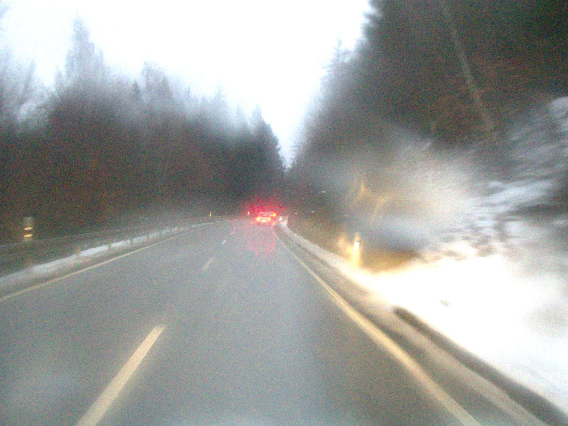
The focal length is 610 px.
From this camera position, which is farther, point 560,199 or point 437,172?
point 437,172

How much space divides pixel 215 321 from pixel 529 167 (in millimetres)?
11467

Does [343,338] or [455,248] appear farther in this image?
[455,248]

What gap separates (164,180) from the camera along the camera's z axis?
51373mm

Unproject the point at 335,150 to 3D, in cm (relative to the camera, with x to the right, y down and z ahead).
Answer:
(445, -518, 5301)

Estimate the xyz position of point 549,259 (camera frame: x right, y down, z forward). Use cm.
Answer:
(449, 75, 1032)

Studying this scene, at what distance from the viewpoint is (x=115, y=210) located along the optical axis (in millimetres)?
40720

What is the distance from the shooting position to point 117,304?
9.86 m

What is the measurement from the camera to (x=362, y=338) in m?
7.57

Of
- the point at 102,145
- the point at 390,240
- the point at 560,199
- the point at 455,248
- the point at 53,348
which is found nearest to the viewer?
the point at 53,348

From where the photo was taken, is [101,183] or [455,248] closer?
[455,248]

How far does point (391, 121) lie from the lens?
37.4m

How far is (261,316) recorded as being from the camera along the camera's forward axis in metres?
9.04

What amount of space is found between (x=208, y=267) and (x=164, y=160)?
4005 centimetres

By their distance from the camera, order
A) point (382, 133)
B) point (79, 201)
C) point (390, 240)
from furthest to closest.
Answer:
point (382, 133) → point (79, 201) → point (390, 240)

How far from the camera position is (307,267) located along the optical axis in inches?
704

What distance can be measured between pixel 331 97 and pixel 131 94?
17.9 metres

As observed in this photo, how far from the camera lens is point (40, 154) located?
4124 centimetres

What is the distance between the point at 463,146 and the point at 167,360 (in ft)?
50.9

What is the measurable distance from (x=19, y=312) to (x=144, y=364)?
3645 mm

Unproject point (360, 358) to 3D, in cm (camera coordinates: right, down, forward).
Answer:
(81, 147, 645)

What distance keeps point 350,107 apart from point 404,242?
105ft

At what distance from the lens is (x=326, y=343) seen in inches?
289
